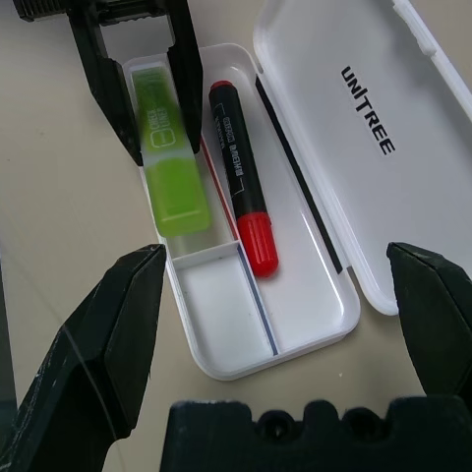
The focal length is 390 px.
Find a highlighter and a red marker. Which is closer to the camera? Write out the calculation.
Highlighter: pixel (170, 167), depth ≈ 18.9 cm
Red marker: pixel (245, 188), depth ≈ 21.2 cm
Comparison: 18.9 < 21.2
Closer to the camera: highlighter
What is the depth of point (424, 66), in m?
0.16
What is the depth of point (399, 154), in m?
0.18
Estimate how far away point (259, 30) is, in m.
0.25
